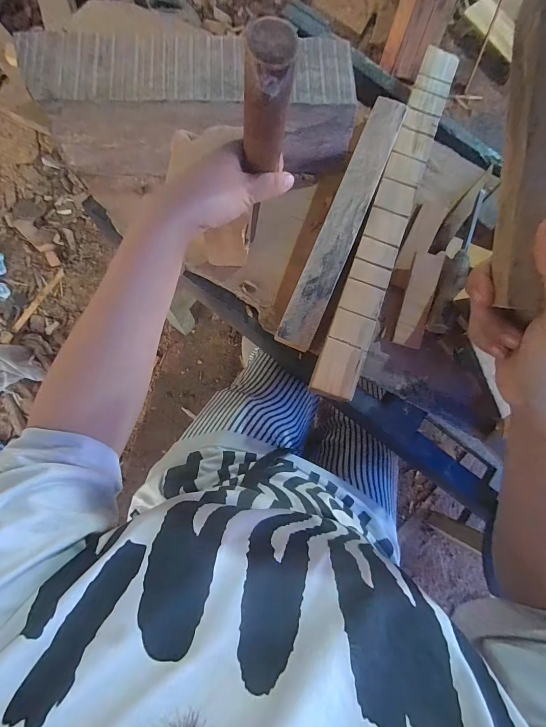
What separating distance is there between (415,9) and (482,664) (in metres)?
1.932

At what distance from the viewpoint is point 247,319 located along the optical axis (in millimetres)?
502

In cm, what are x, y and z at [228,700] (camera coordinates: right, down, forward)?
(-2.1, 16.3, 16.1)

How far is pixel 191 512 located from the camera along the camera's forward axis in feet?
0.820

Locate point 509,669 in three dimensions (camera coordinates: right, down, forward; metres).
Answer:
(0.171, 0.221, 0.240)

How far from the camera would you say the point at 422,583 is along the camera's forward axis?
1.092 metres

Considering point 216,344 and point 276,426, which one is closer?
point 276,426

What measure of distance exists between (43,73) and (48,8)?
1449 mm

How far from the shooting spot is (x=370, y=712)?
171 millimetres

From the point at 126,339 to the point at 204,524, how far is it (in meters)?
0.165

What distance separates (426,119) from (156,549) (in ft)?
2.258

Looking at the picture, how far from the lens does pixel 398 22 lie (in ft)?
4.338

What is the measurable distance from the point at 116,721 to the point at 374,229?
0.541 meters

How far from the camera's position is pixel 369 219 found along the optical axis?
50.0 cm

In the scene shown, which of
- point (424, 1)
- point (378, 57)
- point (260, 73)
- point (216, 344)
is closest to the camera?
point (260, 73)

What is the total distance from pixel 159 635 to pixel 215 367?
3.241 feet

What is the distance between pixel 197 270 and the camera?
497mm

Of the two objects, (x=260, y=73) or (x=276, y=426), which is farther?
(x=276, y=426)

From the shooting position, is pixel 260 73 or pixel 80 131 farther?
pixel 80 131

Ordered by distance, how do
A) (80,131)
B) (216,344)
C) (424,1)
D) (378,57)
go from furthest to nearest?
(378,57), (424,1), (216,344), (80,131)

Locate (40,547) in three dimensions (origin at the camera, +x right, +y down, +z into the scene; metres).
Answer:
(-0.151, 0.120, 0.218)

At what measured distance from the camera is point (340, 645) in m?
0.190

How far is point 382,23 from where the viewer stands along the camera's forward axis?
1.378 m
